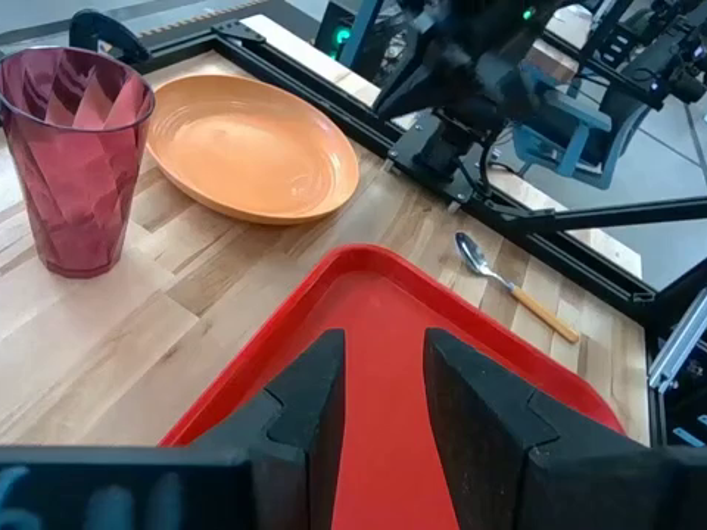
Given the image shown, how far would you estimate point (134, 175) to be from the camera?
34.3 centimetres

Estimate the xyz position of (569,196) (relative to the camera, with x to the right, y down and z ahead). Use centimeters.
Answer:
(90.4, -28.7, 201.0)

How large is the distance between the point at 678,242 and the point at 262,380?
2.952m

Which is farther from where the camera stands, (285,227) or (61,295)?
(285,227)

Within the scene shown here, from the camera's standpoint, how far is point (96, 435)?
0.317 meters

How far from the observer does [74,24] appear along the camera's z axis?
1.838 ft

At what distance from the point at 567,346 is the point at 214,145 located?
484 millimetres

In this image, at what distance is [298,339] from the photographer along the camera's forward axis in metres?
0.429

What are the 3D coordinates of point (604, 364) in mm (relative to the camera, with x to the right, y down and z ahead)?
(303, 120, 577)

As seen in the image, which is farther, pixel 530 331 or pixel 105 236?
pixel 530 331

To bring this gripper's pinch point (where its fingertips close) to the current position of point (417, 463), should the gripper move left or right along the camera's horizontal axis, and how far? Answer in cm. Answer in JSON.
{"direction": "right", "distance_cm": 4.5}

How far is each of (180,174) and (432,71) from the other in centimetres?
28.0

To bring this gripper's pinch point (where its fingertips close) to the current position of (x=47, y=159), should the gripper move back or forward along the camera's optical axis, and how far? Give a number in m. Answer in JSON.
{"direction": "forward", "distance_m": 0.184}

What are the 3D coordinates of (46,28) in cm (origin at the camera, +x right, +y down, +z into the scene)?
(-126.7, -97.4, 193.2)

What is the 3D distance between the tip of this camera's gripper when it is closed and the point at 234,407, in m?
0.290

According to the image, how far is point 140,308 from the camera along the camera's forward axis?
0.389 metres

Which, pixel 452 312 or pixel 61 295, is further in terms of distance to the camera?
pixel 452 312

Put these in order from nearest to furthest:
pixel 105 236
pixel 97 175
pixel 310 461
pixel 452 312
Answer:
1. pixel 310 461
2. pixel 97 175
3. pixel 105 236
4. pixel 452 312

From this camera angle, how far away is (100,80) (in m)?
0.328

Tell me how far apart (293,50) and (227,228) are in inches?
16.68

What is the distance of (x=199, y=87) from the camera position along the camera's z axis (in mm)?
581

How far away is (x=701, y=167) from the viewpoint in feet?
13.985

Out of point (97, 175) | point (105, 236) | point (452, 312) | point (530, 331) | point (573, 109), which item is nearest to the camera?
point (97, 175)

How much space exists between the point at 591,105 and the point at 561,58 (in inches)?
11.53

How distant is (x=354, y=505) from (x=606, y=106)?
6.297ft

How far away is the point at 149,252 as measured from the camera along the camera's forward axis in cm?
42.8

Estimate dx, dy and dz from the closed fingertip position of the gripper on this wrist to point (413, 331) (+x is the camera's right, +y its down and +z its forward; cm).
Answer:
(5.2, 4.9, 38.1)
